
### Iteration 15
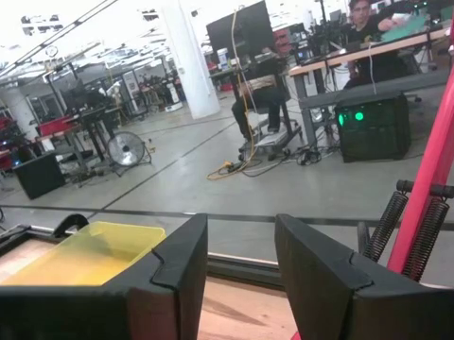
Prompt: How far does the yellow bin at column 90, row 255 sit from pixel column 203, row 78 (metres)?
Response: 4.51 m

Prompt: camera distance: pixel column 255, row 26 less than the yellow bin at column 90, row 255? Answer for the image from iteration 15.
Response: No


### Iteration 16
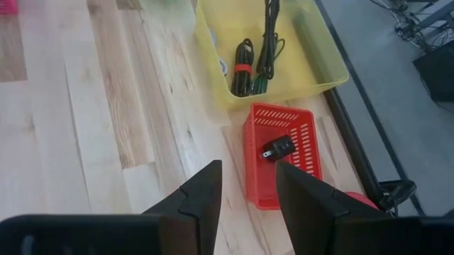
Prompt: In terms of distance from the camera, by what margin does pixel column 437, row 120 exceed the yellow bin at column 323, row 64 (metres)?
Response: 1.67 m

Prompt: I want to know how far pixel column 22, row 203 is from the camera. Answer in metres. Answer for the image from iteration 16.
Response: 0.26 m


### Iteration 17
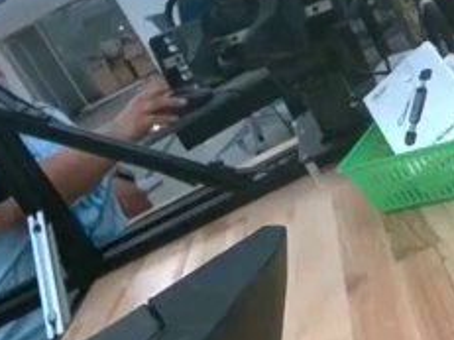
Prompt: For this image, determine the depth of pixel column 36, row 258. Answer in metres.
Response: 0.79 m

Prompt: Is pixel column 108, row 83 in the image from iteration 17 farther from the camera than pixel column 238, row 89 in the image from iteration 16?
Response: Yes

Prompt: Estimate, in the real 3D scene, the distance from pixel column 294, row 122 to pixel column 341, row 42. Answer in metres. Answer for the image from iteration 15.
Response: 0.93 m

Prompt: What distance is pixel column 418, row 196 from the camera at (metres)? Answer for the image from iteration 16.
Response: 1.75 m

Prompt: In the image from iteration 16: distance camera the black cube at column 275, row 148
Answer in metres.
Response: 0.36 m

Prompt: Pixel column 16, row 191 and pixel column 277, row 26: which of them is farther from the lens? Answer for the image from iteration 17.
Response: Pixel column 16, row 191

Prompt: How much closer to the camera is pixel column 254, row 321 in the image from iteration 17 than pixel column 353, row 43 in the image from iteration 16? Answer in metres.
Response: 1.98 m

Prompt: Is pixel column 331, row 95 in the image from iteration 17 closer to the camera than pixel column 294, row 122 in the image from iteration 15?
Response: Yes

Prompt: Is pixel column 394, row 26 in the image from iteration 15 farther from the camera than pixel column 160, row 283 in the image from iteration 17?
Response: Yes

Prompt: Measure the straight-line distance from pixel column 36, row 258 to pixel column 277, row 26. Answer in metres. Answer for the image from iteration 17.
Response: 0.42 m

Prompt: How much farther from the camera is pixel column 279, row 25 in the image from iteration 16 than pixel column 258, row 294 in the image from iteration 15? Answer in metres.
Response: 0.15 m

